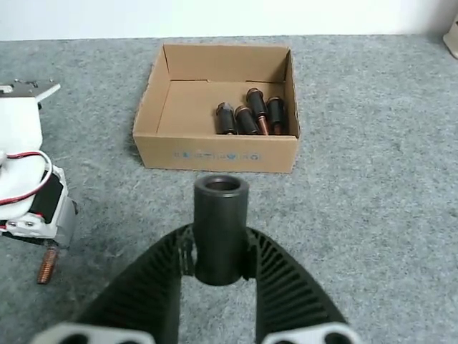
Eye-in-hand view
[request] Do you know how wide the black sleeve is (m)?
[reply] 0.018 metres
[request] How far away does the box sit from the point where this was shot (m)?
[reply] 0.309 metres
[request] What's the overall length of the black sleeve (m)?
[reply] 0.039 metres
